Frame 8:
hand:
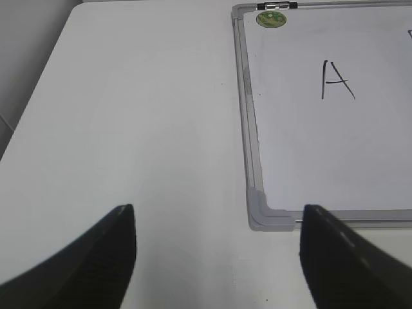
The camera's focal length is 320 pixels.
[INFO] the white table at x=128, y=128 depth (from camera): 45.2cm
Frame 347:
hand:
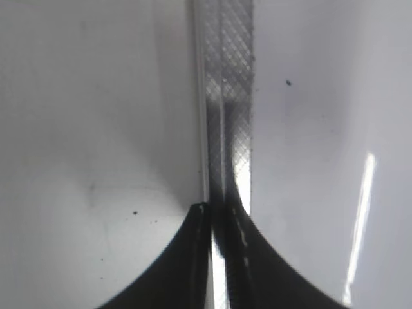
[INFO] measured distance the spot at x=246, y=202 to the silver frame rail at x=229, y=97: 4.1cm
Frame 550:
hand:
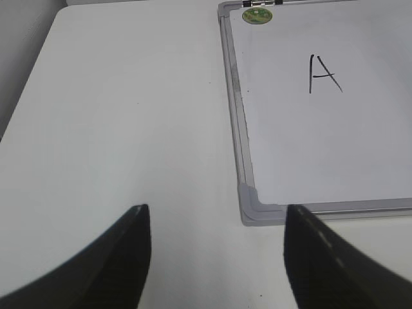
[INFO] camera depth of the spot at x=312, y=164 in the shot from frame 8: 40.1cm
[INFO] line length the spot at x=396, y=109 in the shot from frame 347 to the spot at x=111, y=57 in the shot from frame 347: 10.5cm
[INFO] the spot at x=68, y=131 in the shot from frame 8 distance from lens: 45.2cm
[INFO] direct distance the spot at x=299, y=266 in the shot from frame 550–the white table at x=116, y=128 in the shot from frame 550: 38.9cm
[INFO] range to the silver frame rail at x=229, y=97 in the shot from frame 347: 10.6cm
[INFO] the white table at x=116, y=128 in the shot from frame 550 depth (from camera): 45.2cm
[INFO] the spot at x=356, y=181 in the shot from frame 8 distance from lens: 38.5cm
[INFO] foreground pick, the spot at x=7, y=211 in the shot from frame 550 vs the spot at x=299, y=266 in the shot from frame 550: the spot at x=299, y=266 in the shot from frame 550
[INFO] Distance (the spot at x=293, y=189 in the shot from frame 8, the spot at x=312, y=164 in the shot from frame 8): 4.7cm
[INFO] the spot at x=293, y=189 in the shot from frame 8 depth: 38.0cm
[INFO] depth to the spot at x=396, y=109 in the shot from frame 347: 12.1cm
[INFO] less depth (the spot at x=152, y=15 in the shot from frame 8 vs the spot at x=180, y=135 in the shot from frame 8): the spot at x=180, y=135 in the shot from frame 8
